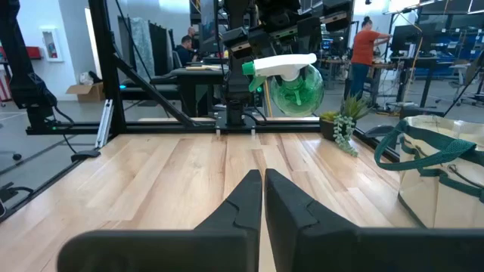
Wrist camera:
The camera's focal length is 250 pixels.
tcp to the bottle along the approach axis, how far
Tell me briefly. 27.2 cm from the fingertips.
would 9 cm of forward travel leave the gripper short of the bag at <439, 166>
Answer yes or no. yes
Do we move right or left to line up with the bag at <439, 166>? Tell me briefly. The answer is right.
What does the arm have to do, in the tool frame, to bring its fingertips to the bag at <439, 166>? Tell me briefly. You'd move 23.2 cm right, 8.0 cm down and 16.7 cm forward.
